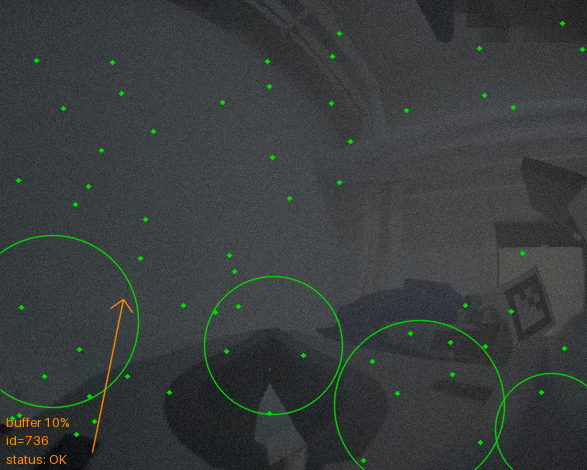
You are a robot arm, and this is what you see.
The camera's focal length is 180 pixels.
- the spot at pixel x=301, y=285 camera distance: 1221 mm.
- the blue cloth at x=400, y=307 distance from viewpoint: 172 mm.
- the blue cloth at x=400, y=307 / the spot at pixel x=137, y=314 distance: 836 mm.
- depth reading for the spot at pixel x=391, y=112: 1415 mm.
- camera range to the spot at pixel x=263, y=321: 985 mm.
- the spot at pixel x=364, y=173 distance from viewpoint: 1257 mm.
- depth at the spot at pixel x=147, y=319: 555 mm.
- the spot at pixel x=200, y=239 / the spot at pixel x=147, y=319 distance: 414 mm.
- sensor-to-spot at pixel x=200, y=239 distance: 754 mm.
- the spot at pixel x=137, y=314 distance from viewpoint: 530 mm.
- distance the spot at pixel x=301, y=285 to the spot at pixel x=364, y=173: 900 mm.
